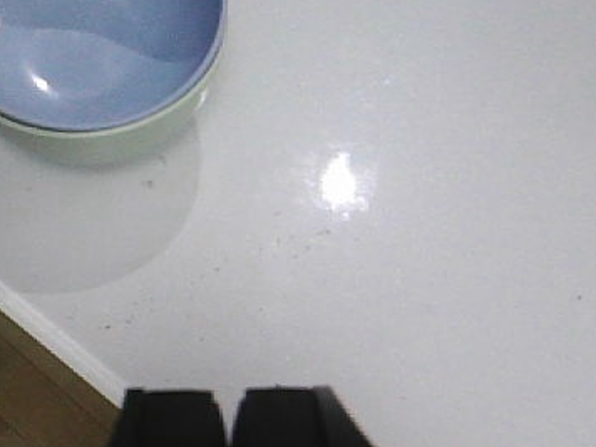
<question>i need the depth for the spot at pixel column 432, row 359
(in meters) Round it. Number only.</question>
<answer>0.38</answer>
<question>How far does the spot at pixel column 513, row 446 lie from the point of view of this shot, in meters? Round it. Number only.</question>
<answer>0.36</answer>
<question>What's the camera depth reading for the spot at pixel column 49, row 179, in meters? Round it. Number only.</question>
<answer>0.40</answer>
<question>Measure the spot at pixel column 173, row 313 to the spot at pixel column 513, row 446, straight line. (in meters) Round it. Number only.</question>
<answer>0.16</answer>
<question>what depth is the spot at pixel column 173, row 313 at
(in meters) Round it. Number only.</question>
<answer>0.37</answer>
